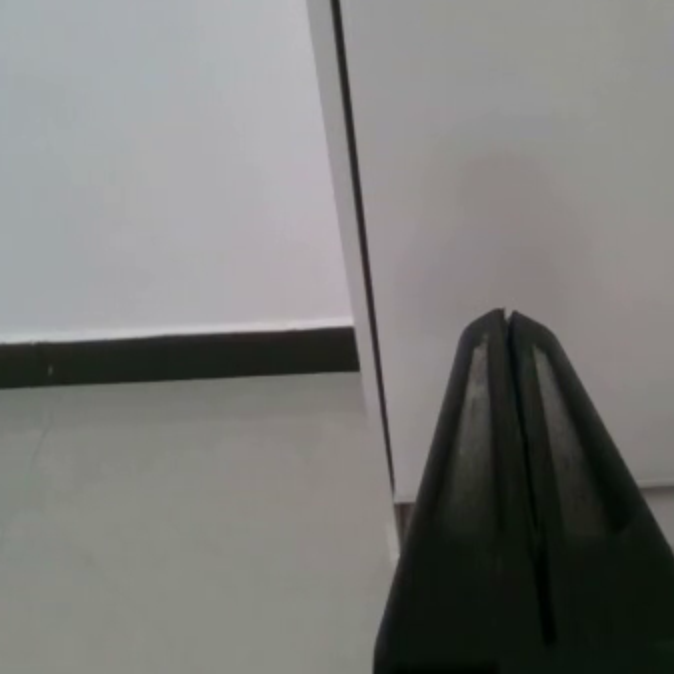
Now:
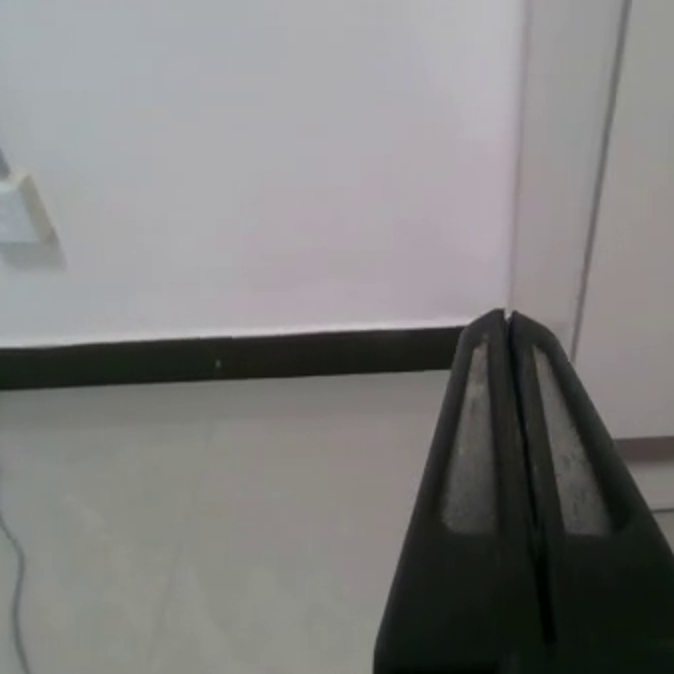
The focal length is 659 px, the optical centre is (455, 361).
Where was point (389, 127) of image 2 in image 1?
[178, 93]
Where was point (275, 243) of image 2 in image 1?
[71, 234]
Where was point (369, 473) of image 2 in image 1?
[200, 507]
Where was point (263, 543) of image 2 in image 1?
[60, 596]
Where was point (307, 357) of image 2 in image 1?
[143, 361]
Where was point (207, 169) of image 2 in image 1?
out of view
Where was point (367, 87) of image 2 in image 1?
[136, 40]
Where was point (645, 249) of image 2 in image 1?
[425, 302]
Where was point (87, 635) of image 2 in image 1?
out of view
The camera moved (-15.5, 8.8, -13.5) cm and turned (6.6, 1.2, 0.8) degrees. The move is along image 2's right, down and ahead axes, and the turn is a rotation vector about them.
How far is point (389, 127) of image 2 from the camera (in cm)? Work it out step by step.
Match in image 1: (178, 93)
Lens distortion: small
Corrected for the turn = (178, 93) rotated by (-6.6, -1.2, -0.8) degrees = (170, 180)
Disparity in x = 170 - 389 = -219 px
Pixels from centre = 170 - 455 = -285 px
Depth = (focal length * move right - pixels from centre * move ahead) / disparity = (659 * (-15.5) - (-285) * (-13.5)) / (-219) = (-10214.5 - 3847.5) / (-219) = -14062 / (-219) = 64.2 cm
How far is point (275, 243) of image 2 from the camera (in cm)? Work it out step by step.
Match in image 1: (71, 234)
Lens distortion: small
Corrected for the turn = (71, 234) rotated by (-6.6, -1.2, -0.8) degrees = (57, 316)
Disparity in x = 57 - 275 = -218 px
Pixels from centre = 57 - 455 = -398 px
Depth = (focal length * move right - pixels from centre * move ahead) / disparity = (659 * (-15.5) - (-398) * (-13.5)) / (-218) = (-10214.5 - 5373) / (-218) = -15587.5 / (-218) = 71.5 cm
